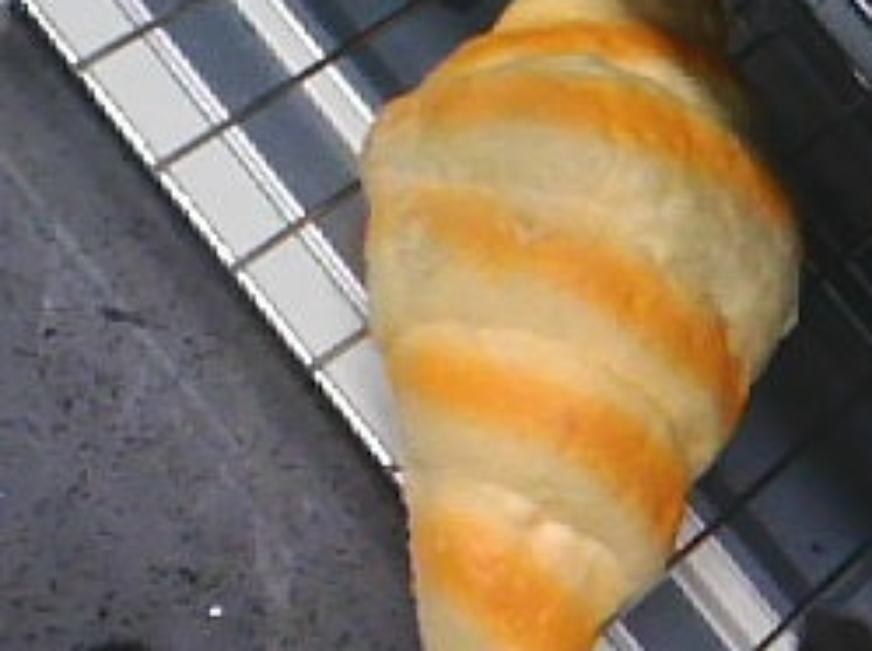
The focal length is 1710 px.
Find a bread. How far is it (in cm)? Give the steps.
Pixel: (583, 225)
Edge pixels: (383, 354), (792, 291)
Span in the image = sqrt((792 - 383)**2 + (354 - 291)**2) = 414 px
Actual span ~ 7.3 cm
Depth = focal length * actual span / span in the image = 1710 * 7.3 / 414 = 30.2 cm
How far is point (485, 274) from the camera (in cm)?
28.7
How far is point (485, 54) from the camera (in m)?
0.30
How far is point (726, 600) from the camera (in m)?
0.35
